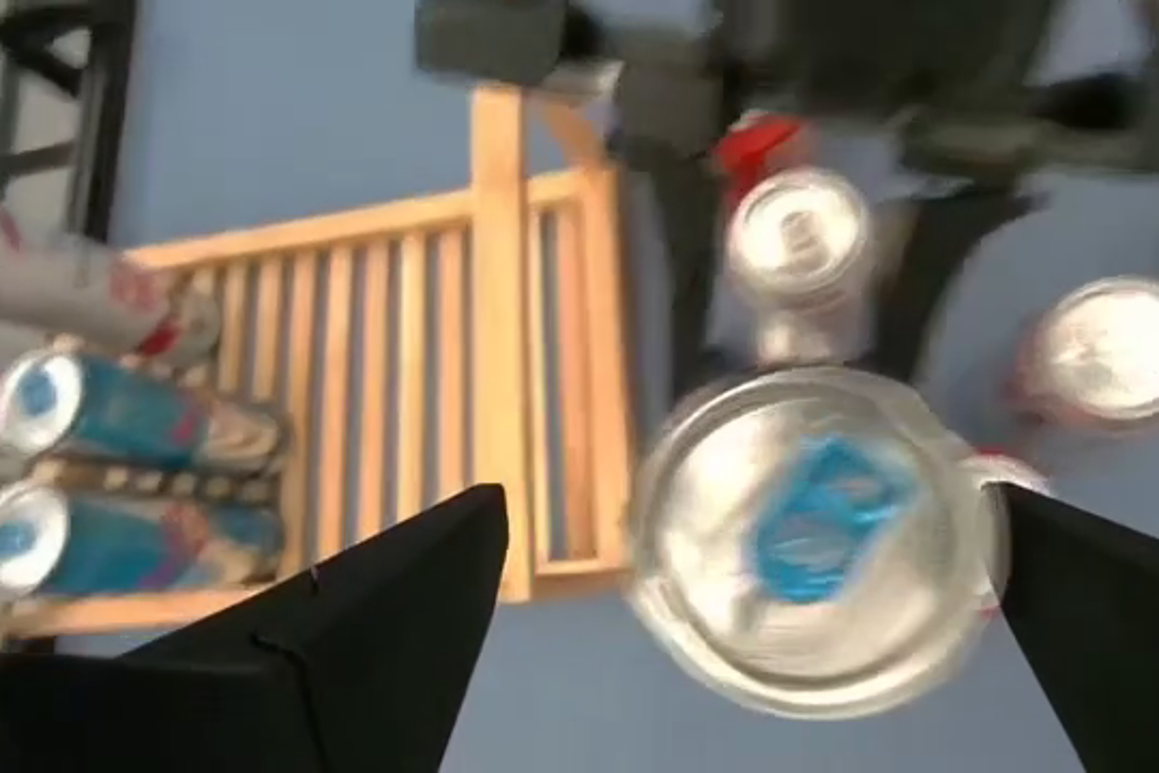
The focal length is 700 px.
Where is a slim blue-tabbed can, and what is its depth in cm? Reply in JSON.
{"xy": [78, 544], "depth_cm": 30.4}
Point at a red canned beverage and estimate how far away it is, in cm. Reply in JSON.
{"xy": [1117, 346], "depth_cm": 27.7}
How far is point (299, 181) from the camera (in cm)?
50.8
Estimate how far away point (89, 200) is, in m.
0.521
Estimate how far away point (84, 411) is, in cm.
31.8
